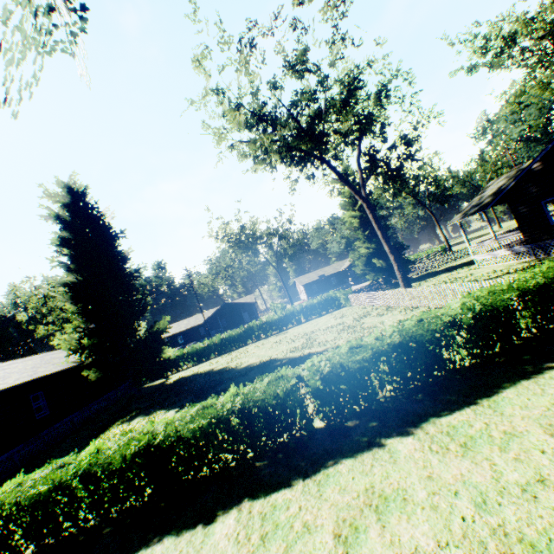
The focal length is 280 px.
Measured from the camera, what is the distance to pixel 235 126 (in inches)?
810

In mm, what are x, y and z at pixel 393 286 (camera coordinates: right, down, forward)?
(14094, 1205, 33531)

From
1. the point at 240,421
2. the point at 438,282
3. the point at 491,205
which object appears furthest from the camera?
the point at 438,282

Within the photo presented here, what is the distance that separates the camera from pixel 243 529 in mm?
5199

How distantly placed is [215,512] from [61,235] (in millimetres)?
24770

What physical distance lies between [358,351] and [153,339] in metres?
20.3

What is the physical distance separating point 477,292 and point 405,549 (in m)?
7.28

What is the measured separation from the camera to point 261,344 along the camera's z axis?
27016 millimetres

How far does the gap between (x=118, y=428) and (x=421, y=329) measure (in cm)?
1694

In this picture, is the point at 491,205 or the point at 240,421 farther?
the point at 491,205

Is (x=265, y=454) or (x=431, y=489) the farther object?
(x=265, y=454)

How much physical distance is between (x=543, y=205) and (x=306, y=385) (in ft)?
65.2

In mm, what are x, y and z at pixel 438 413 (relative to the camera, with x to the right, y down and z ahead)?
(3743, 3161, 6422)

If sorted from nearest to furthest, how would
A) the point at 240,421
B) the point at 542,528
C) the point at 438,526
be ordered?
the point at 542,528 < the point at 438,526 < the point at 240,421

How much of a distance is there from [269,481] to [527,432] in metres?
5.18

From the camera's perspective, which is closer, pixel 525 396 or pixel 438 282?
pixel 525 396

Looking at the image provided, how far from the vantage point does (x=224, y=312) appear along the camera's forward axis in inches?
2235

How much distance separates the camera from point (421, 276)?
109 ft

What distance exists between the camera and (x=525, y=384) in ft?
20.6

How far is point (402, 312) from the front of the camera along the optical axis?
18062 millimetres

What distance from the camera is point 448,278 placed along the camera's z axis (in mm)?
24094

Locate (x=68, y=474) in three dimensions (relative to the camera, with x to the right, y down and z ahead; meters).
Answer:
(-5.07, 4.81, 6.74)

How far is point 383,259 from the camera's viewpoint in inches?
1331
